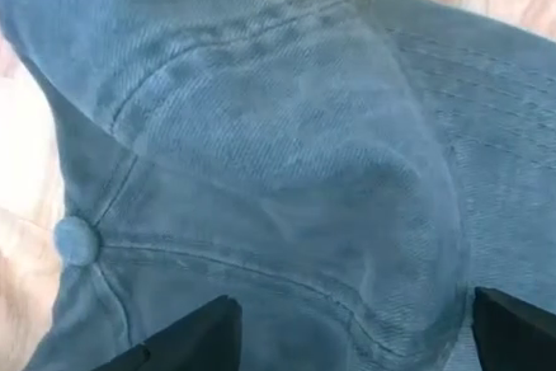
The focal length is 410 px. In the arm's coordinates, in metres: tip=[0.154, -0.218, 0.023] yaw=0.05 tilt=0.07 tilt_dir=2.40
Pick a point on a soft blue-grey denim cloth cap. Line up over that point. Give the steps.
Soft blue-grey denim cloth cap: pixel (328, 212)
Going straight down, the gripper lands at: (354, 289)
Gap right in the picture ≈ -0.008 m
Gap up in the picture ≈ 0.021 m
Picture right, in the arm's axes = (cos(yaw), sin(yaw)) = (cos(0.05), sin(0.05)) = (0.999, 0.050)
Picture up, in the arm's axes = (-sin(yaw), cos(yaw)) = (-0.050, 0.999)
Move = gap right × picture right + gap up × picture up = -0.008 × (0.999, 0.050) + 0.021 × (-0.050, 0.999) = (-0.009, 0.021) m
New position = tip + move = (0.154, -0.218) + (-0.009, 0.021) = (0.145, -0.197) m
Length of the move = √((-0.009)² + 0.021²) = 0.023 m
Already lined up (within 0.02 m)? 0.023 ≥ 0.02, so no
